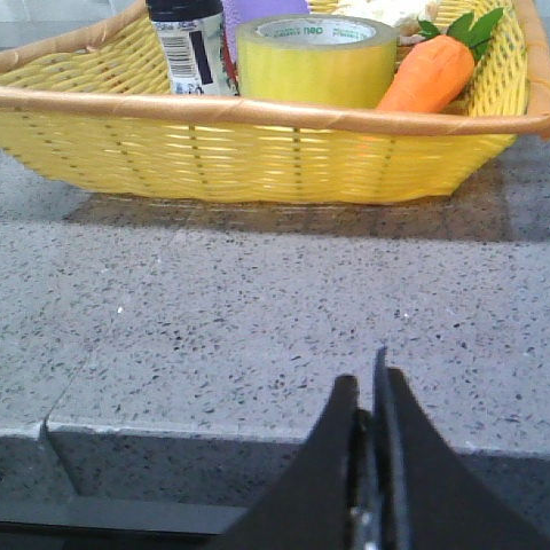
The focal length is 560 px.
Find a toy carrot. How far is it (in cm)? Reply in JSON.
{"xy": [435, 71], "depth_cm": 33.7}
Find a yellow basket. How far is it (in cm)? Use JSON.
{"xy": [89, 115], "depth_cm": 24.5}
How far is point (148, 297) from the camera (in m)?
0.237
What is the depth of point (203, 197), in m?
0.290
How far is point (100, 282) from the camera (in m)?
0.248
